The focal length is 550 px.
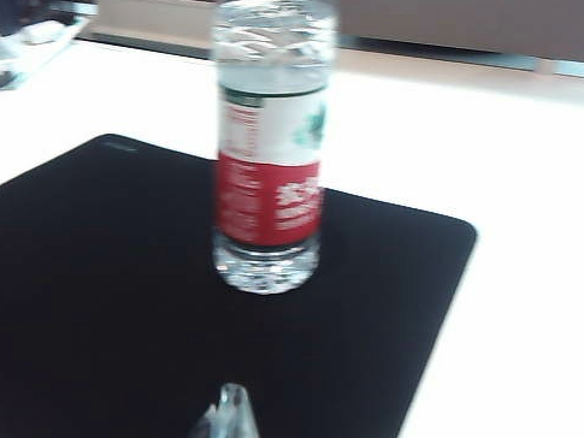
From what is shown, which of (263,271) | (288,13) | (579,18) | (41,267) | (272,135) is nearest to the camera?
(288,13)

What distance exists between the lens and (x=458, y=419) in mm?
264

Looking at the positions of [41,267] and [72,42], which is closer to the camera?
[41,267]

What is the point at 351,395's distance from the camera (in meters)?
0.27

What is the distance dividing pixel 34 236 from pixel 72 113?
0.24m

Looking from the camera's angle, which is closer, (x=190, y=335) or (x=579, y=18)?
(x=190, y=335)

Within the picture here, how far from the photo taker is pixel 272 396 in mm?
268

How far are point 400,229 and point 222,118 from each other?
0.17 meters

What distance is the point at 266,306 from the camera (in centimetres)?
32.3

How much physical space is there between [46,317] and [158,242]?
0.09 meters

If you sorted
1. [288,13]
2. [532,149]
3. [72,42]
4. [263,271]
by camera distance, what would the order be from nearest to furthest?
[288,13] → [263,271] → [532,149] → [72,42]

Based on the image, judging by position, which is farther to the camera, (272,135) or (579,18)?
(579,18)

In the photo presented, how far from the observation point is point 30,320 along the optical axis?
0.31 m

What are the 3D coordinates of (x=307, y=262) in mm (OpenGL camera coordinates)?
(10, -27, -336)

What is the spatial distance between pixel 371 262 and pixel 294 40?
16.0 cm

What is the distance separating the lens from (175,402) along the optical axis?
0.26 metres

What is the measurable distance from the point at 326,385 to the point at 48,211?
25.7 centimetres

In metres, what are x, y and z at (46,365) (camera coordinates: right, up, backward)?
(-0.128, -0.076, -0.281)

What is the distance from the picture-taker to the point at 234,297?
32.9 centimetres

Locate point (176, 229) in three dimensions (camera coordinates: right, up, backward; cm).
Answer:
(-8.3, -0.7, -39.0)

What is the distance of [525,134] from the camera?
54.4cm

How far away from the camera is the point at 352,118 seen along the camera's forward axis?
1.888 ft

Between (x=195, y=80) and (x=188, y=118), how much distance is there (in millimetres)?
123
